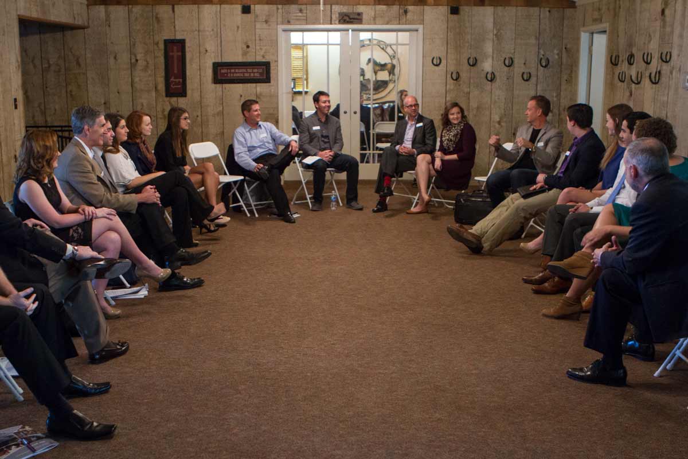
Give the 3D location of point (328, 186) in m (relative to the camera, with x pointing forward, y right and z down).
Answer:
(10.17, -0.21, -0.58)

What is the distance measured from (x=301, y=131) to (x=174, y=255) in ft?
11.8

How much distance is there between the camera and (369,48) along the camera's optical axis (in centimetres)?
1034

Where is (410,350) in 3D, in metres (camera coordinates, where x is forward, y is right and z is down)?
(4.05, 0.36, 0.66)

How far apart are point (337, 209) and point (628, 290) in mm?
5437

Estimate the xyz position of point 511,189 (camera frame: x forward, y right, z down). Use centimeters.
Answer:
(682, 153, -37)

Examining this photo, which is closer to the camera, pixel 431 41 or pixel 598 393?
pixel 598 393

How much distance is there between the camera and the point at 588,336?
139 inches

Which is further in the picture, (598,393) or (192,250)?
(192,250)

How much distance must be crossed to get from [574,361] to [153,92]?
7776 millimetres

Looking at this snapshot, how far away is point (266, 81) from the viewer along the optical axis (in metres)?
10.2

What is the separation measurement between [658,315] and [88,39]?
28.9 feet

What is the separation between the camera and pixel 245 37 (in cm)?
1007

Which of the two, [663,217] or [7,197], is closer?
[663,217]

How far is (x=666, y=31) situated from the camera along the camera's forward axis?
23.9ft

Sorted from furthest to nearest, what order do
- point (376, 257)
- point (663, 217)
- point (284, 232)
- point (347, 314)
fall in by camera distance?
point (284, 232), point (376, 257), point (347, 314), point (663, 217)

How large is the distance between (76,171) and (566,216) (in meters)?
3.31

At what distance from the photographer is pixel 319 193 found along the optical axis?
8594 mm

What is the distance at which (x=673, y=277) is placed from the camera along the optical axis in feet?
10.5

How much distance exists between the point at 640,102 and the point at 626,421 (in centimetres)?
538

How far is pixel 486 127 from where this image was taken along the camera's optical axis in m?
10.3

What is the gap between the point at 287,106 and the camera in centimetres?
1033

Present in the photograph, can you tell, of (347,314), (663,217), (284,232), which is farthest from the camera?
(284,232)
